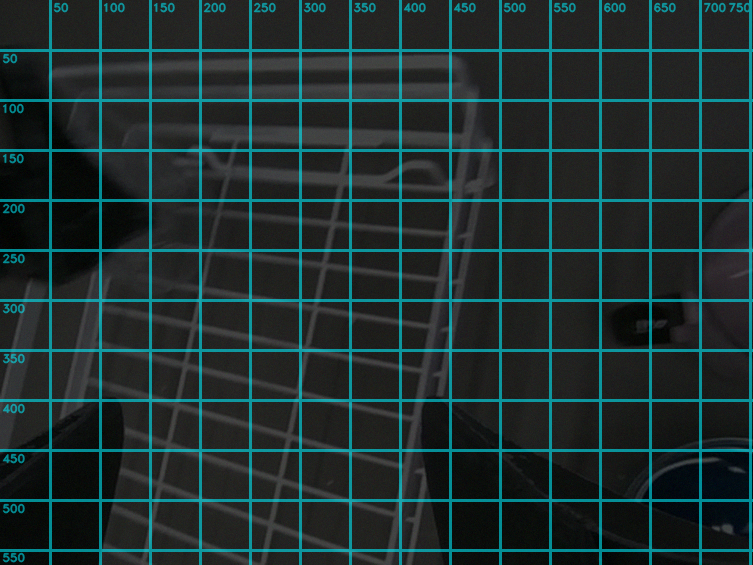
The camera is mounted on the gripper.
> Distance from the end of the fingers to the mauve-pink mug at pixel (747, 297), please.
302 mm
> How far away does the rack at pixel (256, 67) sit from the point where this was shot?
310 mm
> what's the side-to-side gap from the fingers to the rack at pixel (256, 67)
left by 11 mm
